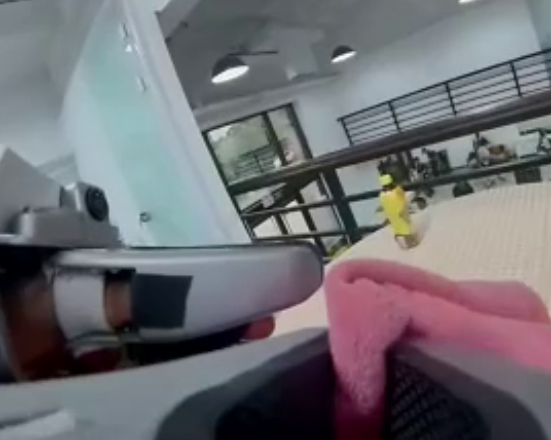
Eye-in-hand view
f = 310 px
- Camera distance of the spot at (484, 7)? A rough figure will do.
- 15 feet.
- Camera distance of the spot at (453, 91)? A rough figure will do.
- 20 feet.
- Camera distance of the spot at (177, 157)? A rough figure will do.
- 7 feet.
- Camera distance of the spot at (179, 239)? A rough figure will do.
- 8 feet.
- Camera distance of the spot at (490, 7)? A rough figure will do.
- 15 feet.
